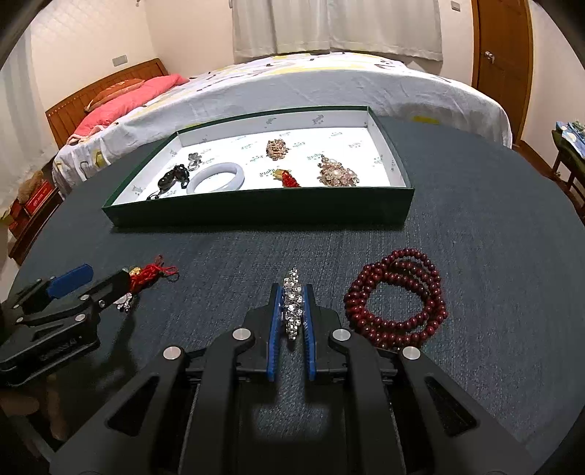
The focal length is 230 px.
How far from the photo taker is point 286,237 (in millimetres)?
177

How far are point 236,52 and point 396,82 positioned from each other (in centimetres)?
172.9

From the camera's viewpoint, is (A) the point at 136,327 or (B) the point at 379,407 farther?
(A) the point at 136,327

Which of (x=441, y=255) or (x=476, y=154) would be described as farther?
(x=476, y=154)

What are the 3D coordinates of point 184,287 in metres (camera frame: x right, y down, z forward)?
(-0.083, 0.040, 0.157)

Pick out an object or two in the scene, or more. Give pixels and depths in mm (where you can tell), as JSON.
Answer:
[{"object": "pale bangle", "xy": [216, 178]}, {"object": "dark counter", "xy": [475, 238], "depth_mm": 149}, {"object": "crystal brooch", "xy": [292, 307], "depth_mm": 119}, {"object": "green tray", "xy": [255, 216], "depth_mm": 182}]

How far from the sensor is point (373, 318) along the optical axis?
0.12m

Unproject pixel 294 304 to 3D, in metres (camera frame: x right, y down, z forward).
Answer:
(0.001, 0.038, 0.120)

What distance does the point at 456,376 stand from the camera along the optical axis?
0.09 meters

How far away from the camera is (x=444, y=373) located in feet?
0.16

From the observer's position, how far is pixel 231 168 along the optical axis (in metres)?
0.25

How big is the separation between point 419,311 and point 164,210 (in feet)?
0.73

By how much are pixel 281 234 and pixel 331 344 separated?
11.5 cm

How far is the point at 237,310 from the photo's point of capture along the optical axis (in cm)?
13.9

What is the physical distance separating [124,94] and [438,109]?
160.4 centimetres

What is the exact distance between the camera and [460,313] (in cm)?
11.2

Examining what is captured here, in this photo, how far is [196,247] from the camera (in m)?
0.18

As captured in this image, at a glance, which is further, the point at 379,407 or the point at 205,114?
the point at 205,114
